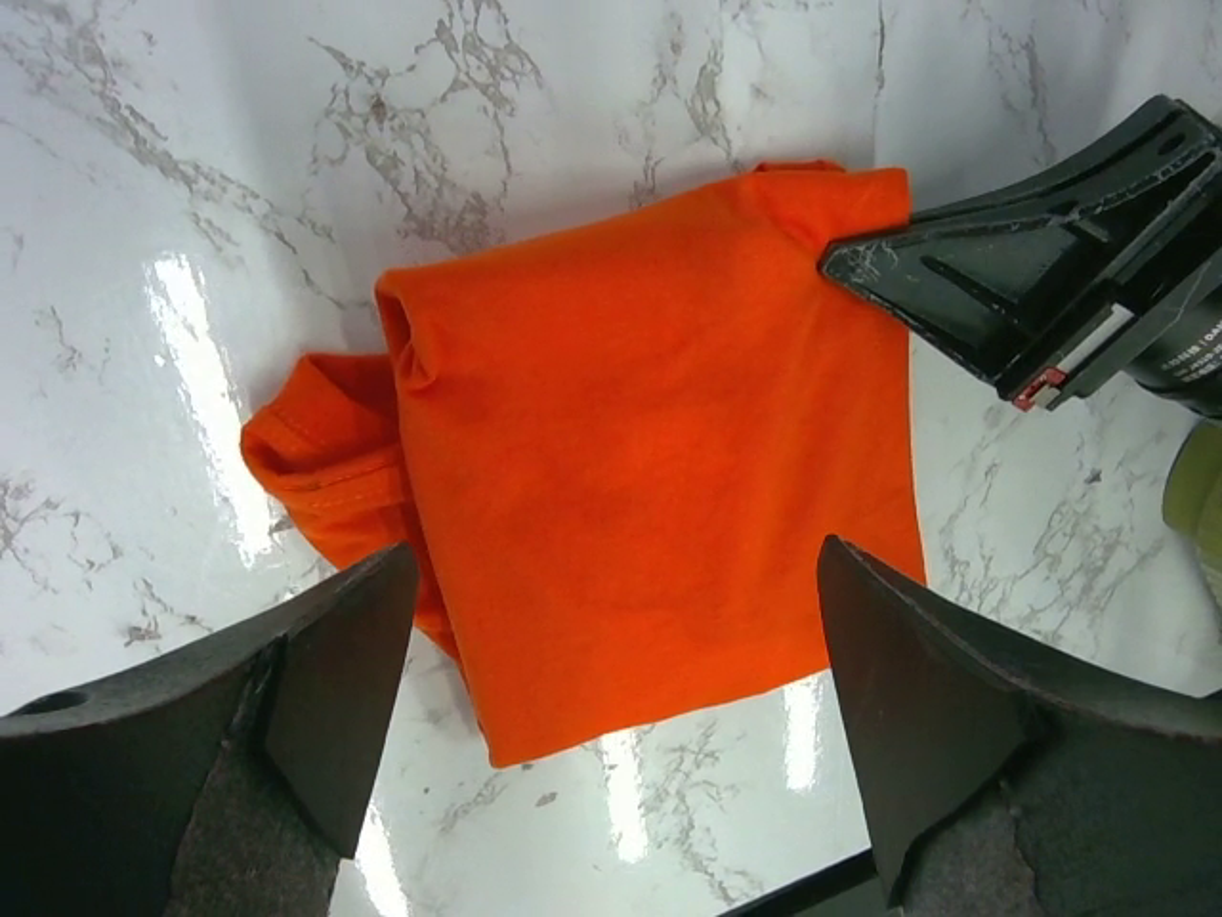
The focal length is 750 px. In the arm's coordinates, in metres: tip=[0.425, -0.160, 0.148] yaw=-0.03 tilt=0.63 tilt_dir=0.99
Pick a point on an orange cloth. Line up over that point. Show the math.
Orange cloth: at (621, 419)
Where the gripper would land: (500, 416)
Gap right in the image ≈ 0.041 m
Gap up in the image ≈ -0.006 m
Image right, in the arm's axes = (cos(yaw), sin(yaw)) = (cos(-0.03), sin(-0.03)) = (1.000, -0.030)
Image up, in the arm's axes = (-sin(yaw), cos(yaw)) = (0.030, 1.000)
Move = gap right · image right + gap up · image up = 0.041 · (1.000, -0.030) + (-0.006) · (0.030, 1.000) = (0.041, -0.007) m
Target = tip + move = (0.425, -0.160) + (0.041, -0.007) = (0.466, -0.167) m
Length of the move = √(0.041² + (-0.007)²) = 0.042 m
Lined up to begin with (within 0.02 m)? 0.042 ≥ 0.02, so no
